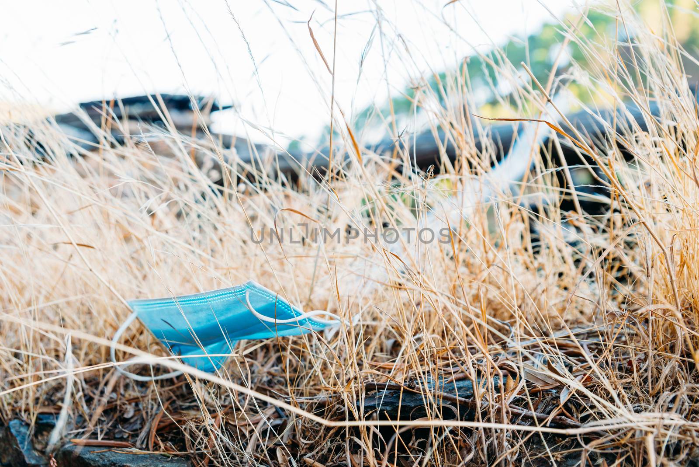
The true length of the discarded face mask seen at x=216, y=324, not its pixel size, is 196 millimeters.
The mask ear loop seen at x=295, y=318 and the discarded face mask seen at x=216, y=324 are 86 millimeters apart.
